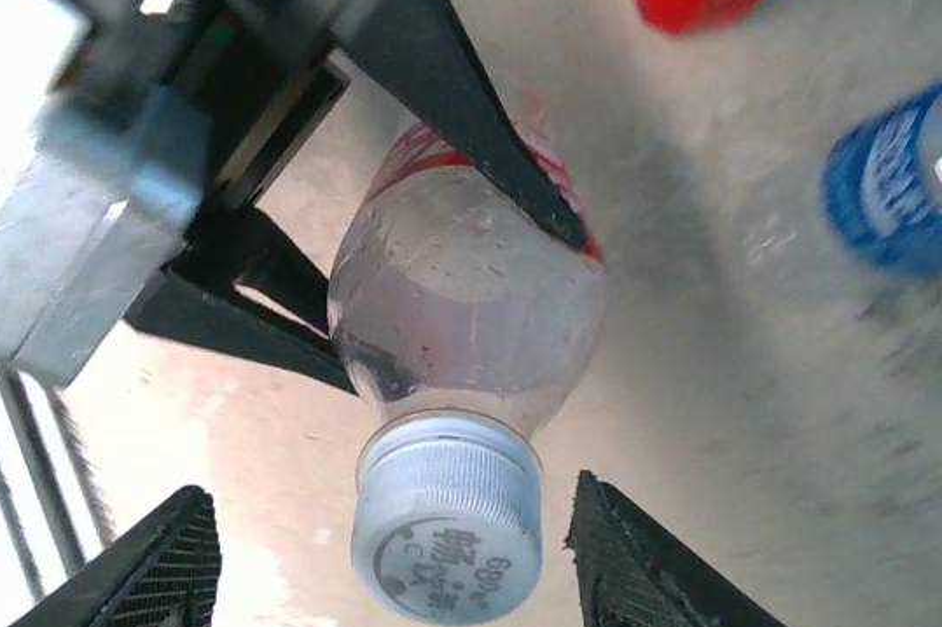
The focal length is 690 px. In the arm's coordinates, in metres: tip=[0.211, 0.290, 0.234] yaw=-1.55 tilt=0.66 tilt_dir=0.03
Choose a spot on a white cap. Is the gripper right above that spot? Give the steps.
White cap: pixel (446, 535)
Going straight down, the gripper lands at: (394, 514)
Error right in the picture ≈ 0.008 m
Error up in the picture ≈ -0.003 m
Picture right, in the arm's axes = (cos(yaw), sin(yaw)) = (cos(-1.55), sin(-1.55)) = (0.021, -1.000)
Picture up, in the arm's axes = (-sin(yaw), cos(yaw)) = (1.000, 0.021)
Move = error right · picture right + error up · picture up = 0.008 · (0.021, -1.000) + (-0.003) · (1.000, 0.021) = (-0.003, -0.008) m
Goal = tip + move = (0.211, 0.290) + (-0.003, -0.008) = (0.208, 0.282) m
Distance to move = √((-0.003)² + (-0.008)²) = 0.009 m
Lined up (within 0.02 m)? 0.009 < 0.02, so yes
